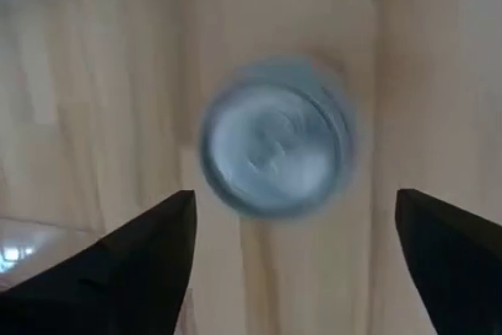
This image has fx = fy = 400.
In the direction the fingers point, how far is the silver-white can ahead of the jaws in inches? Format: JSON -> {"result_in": 1.5}
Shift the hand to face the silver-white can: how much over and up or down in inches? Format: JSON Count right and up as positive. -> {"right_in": -0.1, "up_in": 0.3}
